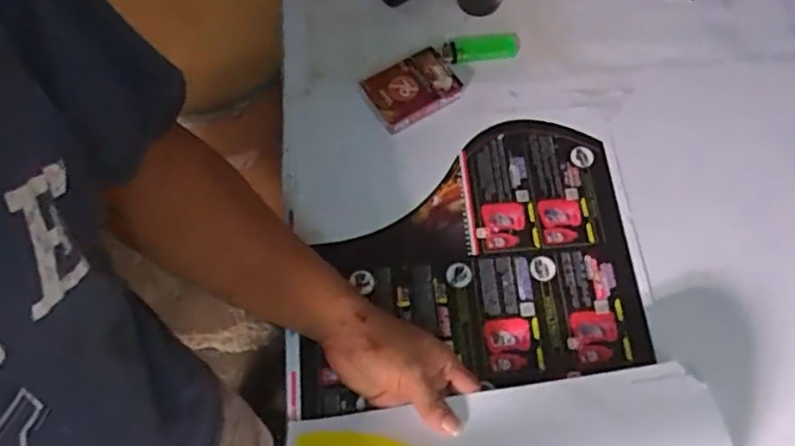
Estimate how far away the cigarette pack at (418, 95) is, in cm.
63.4
